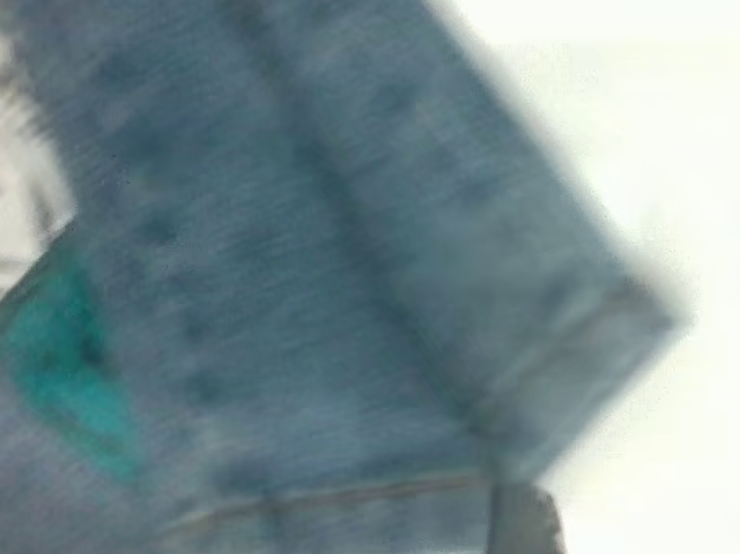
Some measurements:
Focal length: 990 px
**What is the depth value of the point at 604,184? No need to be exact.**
about 10 in

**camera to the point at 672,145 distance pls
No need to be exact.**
about 10 in

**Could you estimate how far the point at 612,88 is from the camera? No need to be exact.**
about 10 in

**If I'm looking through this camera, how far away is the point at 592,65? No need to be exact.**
about 10 in

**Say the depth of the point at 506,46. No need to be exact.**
about 10 in

